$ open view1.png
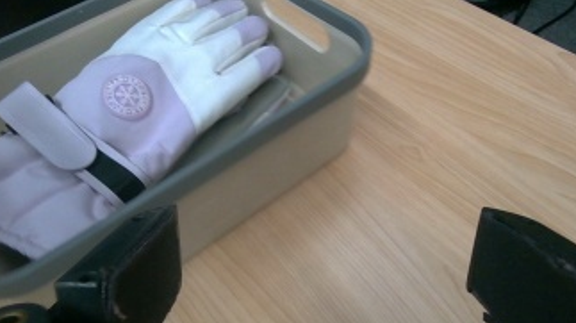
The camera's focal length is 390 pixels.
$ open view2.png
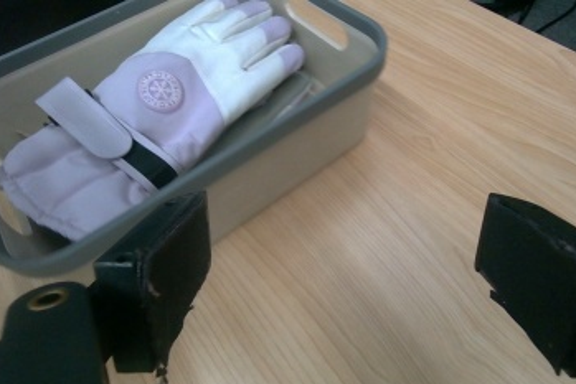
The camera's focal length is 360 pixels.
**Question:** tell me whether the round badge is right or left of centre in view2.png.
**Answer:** Left

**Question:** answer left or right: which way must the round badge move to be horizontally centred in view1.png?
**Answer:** Right

